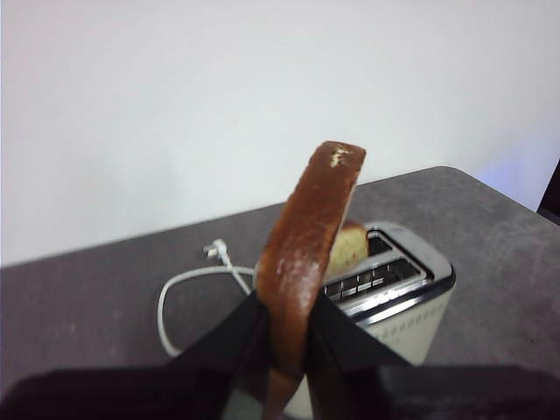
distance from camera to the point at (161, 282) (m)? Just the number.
0.717

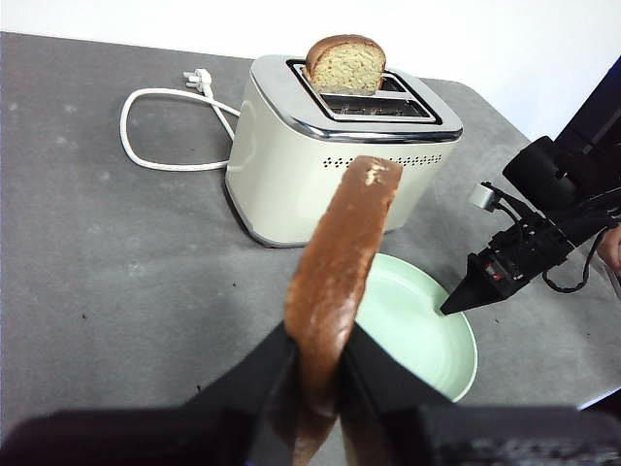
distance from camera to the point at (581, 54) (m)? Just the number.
1.378

